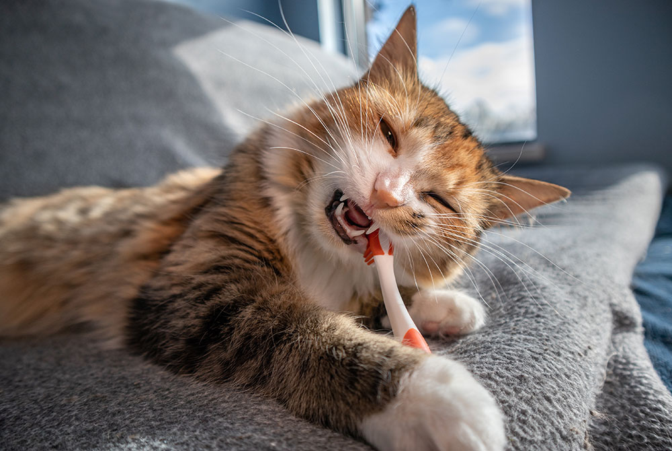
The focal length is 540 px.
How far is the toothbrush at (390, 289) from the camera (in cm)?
25.3
